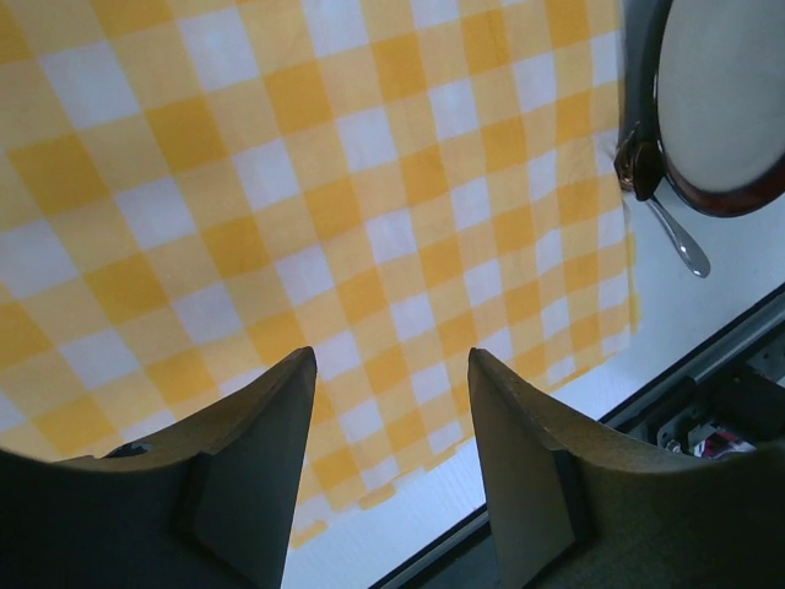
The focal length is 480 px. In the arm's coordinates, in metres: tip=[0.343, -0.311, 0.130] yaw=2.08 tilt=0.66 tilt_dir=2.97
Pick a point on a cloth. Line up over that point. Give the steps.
Cloth: pixel (372, 183)
Where the gripper would land: (299, 263)
Error right in the picture: about 0.039 m
Error up in the picture: about 0.037 m
Picture right, in the arm's axes = (cos(yaw), sin(yaw)) = (cos(2.08), sin(2.08)) = (-0.487, 0.873)
Picture up, in the arm's axes = (-sin(yaw), cos(yaw)) = (-0.873, -0.487)
Move = error right * picture right + error up * picture up = 0.039 * (-0.487, 0.873) + 0.037 * (-0.873, -0.487) = (-0.051, 0.016) m
New position = tip + move = (0.343, -0.311) + (-0.051, 0.016) = (0.292, -0.295) m
Length of the move = sqrt((-0.051)^2 + 0.016^2) = 0.053 m
Lined up to begin with (within 0.02 m)? 0.053 >= 0.02, so no
